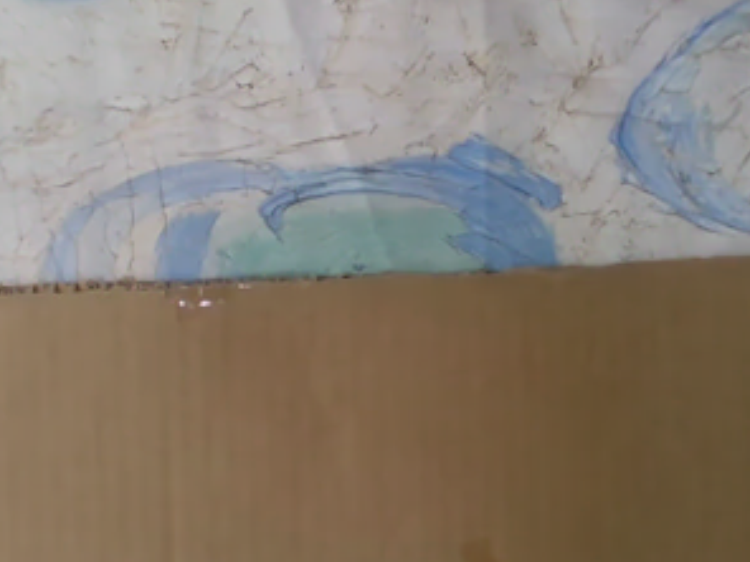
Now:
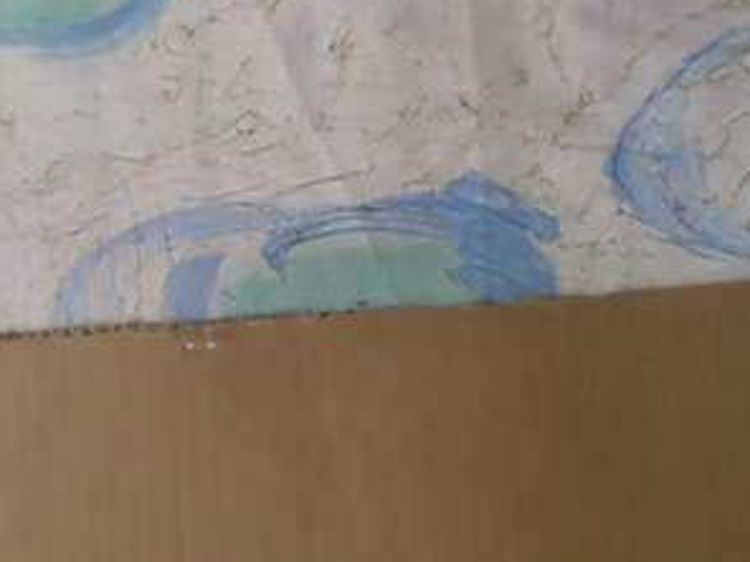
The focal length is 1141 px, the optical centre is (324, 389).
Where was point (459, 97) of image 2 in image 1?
[466, 56]
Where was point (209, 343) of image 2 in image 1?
[202, 301]
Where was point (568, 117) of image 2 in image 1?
[577, 81]
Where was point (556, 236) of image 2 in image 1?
[558, 204]
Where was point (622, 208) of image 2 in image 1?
[626, 178]
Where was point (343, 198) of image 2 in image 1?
[343, 158]
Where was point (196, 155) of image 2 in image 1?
[193, 108]
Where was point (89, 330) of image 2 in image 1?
[80, 286]
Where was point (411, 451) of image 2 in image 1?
[405, 420]
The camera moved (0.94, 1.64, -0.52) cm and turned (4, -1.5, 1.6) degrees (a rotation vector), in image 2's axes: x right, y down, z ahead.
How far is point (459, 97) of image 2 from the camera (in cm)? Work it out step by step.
In image 1: (466, 56)
Lens distortion: small
With the camera's turn undone = (466, 56) rotated by (-4, 1.5, -1.6) degrees = (486, 136)
Shift in y = 136 − 97 = 39 px
Pixels from centre = 136 − 389 = -253 px
Depth = (focal length × move down − pixels from centre × move ahead) ÷ shift = (1141 × 1.64 − (-253) × (-0.52)) ÷ 39 = (1871.24 − 131.56) ÷ 39 = 1739.68 ÷ 39 = 44.6 cm
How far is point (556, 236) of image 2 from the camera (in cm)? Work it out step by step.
In image 1: (558, 204)
Lens distortion: small
With the camera's turn undone = (558, 204) rotated by (-4, 1.5, -1.6) degrees = (583, 277)
Shift in y = 277 − 236 = 41 px
Pixels from centre = 277 − 389 = -112 px
Depth = (focal length × move down − pixels from centre × move ahead) ÷ shift = (1141 × 1.64 − (-112) × (-0.52)) ÷ 41 = (1871.24 − 58.24) ÷ 41 = 1813 ÷ 41 = 44.2 cm
